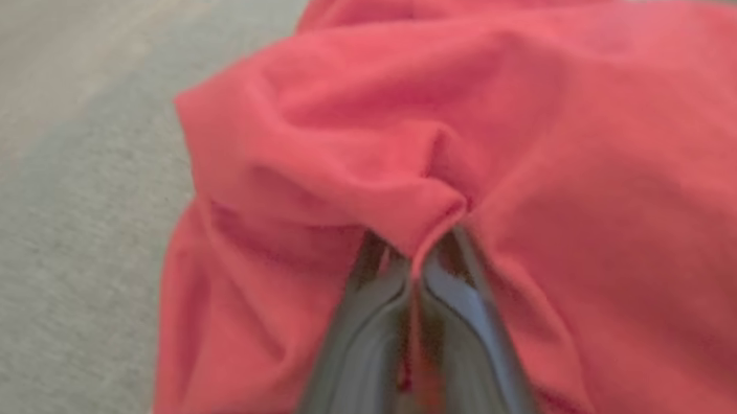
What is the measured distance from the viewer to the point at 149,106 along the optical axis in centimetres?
18.6

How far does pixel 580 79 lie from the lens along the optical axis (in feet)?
0.280

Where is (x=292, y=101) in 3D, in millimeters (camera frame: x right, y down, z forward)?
(-14, -20, 98)

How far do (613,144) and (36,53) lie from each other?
0.801 m

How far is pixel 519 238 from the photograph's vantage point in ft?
0.294

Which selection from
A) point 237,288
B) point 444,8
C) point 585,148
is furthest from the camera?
point 444,8

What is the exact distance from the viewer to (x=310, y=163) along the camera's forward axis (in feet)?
0.286

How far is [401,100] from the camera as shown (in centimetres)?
10.0

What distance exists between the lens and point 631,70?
3.37 inches

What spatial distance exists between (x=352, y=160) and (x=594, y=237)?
0.045 meters

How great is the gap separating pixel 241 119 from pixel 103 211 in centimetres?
8.6

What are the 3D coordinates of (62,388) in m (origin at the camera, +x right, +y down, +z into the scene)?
(-0.072, 0.043, 0.128)

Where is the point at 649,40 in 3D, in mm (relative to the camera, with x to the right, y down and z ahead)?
(55, -33, 94)

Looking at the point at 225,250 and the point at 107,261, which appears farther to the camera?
the point at 107,261

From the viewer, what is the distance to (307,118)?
9.8 centimetres

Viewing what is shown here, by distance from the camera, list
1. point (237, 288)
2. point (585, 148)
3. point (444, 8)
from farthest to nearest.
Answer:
point (444, 8), point (237, 288), point (585, 148)

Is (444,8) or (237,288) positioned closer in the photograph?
(237,288)

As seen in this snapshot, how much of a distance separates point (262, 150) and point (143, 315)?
7.2cm

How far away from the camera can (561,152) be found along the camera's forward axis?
83 millimetres

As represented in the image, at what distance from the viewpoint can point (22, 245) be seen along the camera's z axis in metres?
0.154

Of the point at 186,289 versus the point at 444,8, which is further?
the point at 444,8

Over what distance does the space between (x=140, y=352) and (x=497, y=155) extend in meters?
0.099
